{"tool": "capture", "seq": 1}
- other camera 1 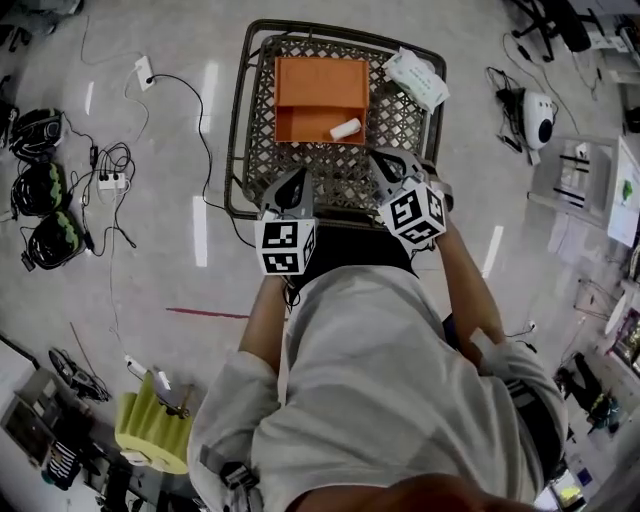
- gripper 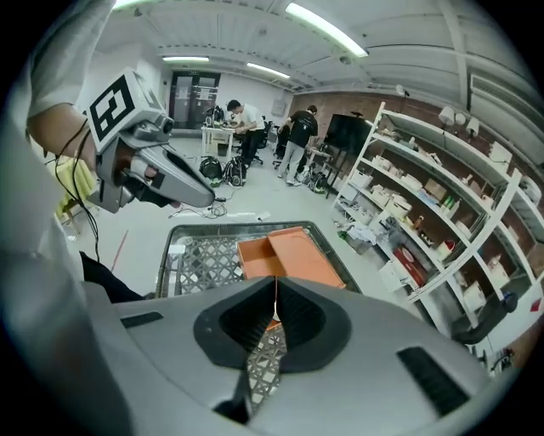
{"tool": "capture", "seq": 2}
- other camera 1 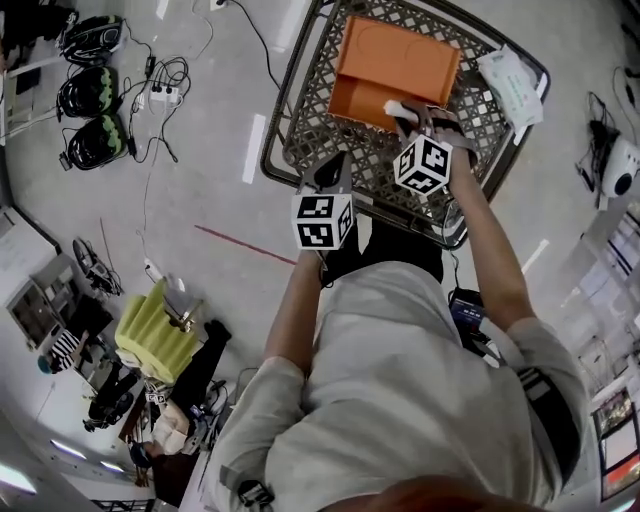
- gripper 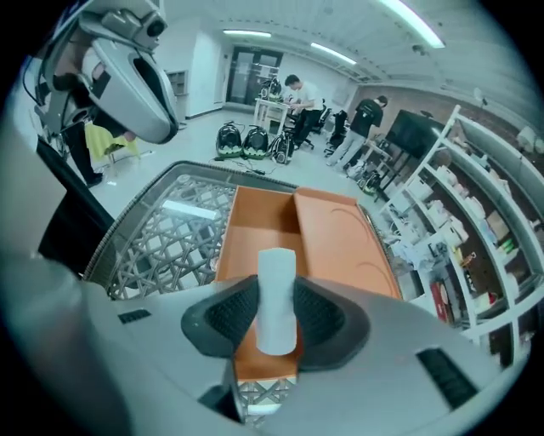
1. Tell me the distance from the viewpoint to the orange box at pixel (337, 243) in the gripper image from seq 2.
0.17 m.
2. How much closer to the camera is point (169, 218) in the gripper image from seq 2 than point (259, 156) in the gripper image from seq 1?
3.63 m.
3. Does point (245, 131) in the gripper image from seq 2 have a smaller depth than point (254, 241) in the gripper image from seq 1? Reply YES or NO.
NO.
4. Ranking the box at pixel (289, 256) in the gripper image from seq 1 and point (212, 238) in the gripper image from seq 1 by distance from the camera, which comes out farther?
Point (212, 238) in the gripper image from seq 1.
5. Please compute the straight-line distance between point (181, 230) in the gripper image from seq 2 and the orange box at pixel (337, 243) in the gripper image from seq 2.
0.26 m.
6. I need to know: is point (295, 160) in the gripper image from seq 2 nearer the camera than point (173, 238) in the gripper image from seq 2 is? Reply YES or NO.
NO.
